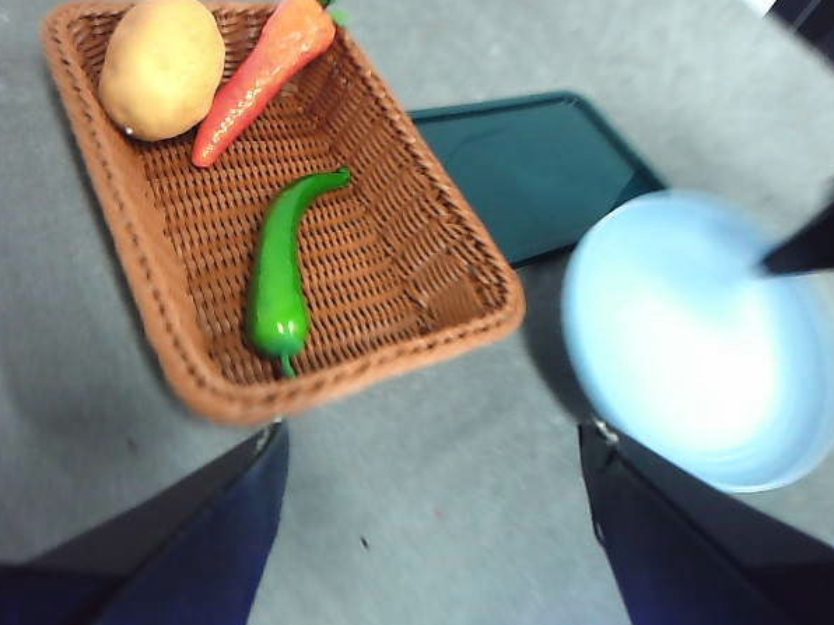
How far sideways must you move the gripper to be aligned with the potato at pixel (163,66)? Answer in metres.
left 0.155 metres
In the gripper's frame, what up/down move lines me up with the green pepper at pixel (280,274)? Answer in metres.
down 0.031 metres
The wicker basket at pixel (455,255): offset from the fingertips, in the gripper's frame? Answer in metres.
right 0.011 metres, then down 0.032 metres, then forward 0.261 metres
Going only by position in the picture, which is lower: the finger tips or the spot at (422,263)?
the finger tips
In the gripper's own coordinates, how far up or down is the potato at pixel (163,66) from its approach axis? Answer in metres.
up 0.075 metres
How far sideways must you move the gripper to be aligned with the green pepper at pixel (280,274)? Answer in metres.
left 0.085 metres
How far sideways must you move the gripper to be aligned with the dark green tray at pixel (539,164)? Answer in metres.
right 0.087 metres
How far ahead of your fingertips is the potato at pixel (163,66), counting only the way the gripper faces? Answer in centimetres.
27.2 centimetres
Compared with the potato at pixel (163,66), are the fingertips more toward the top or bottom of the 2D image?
bottom
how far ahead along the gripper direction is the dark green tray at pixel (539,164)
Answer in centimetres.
43.9 centimetres
